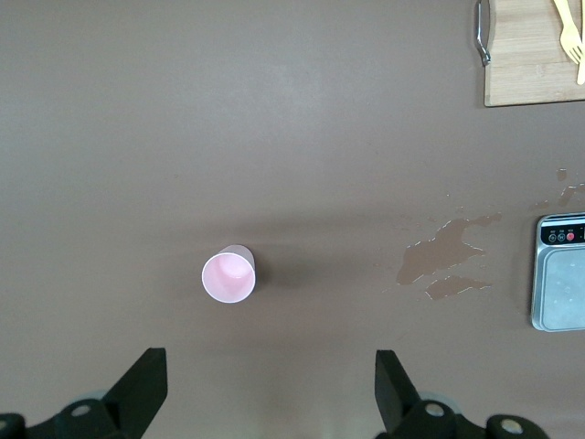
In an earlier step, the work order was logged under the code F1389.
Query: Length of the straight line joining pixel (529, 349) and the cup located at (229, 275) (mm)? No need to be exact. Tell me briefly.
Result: Straight-line distance, pixel (529, 349) to the cup located at (229, 275): 552 millimeters.
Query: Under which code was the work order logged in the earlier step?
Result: F1389
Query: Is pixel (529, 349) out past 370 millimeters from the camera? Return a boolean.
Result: true
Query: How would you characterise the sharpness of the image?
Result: Generally clear and in focus
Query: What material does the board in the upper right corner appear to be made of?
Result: Light-coloured wood
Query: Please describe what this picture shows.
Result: A grey surface is viewed from above, with a small pale pink and white cup, brownish liquid patches, a scale-like device with buttons, a board holding light-coloured utensils, and two black gripper fingers at the lower edge.
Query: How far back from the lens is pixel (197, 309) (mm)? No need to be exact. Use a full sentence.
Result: The photo places pixel (197, 309) at a depth of 604 millimeters.
